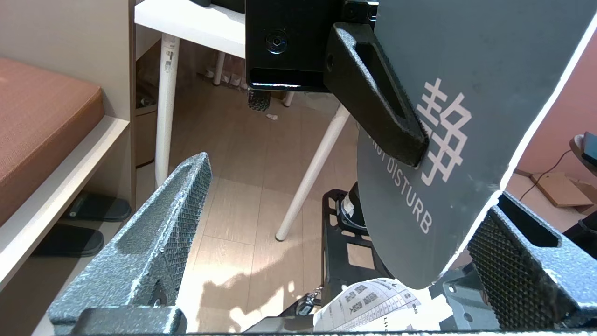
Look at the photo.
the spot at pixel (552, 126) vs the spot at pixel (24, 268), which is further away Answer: The spot at pixel (552, 126) lies farther out.
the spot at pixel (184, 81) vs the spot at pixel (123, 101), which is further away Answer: The spot at pixel (184, 81) lies farther out.
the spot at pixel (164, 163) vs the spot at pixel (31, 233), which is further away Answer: The spot at pixel (164, 163) lies farther out.
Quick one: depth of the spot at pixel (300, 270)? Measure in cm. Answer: 117.7 centimetres, roughly.
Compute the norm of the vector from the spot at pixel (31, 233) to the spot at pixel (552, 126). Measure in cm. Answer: Approximately 288.9 centimetres.
